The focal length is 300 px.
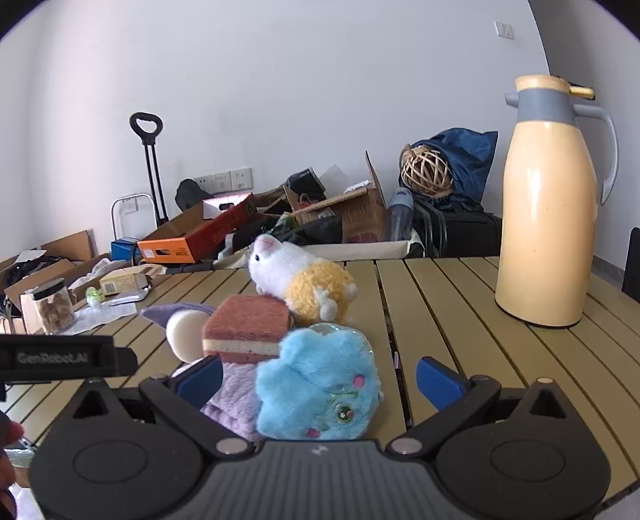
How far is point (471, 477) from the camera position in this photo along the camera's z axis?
43mm

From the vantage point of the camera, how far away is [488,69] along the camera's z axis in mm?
840

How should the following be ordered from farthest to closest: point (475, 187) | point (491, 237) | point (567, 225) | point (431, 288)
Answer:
point (475, 187) > point (491, 237) > point (431, 288) > point (567, 225)

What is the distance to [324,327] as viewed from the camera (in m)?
0.23

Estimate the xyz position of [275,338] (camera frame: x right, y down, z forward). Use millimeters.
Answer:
(-36, 39, 231)

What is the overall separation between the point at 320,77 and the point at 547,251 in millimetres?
1063

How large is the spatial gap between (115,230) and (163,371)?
130.2 cm

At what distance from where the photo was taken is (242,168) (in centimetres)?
109.9

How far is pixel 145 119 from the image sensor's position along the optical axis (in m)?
0.79

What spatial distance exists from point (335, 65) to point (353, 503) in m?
1.26

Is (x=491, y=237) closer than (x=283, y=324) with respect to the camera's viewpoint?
No

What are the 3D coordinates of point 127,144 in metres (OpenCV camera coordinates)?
(-0.924, -0.683, 1.065)

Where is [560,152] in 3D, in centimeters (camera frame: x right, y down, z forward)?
(26.6, -15.2, 22.5)

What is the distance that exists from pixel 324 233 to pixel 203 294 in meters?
0.29

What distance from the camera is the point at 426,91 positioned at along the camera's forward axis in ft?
3.02

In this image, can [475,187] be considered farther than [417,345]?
Yes

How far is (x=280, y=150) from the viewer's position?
106.0cm

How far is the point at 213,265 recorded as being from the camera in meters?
0.69

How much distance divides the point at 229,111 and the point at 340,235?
80.2 cm

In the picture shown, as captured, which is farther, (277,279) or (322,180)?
(322,180)

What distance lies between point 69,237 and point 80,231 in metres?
0.09

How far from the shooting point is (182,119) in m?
1.03

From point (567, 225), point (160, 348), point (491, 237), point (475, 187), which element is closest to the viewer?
point (567, 225)
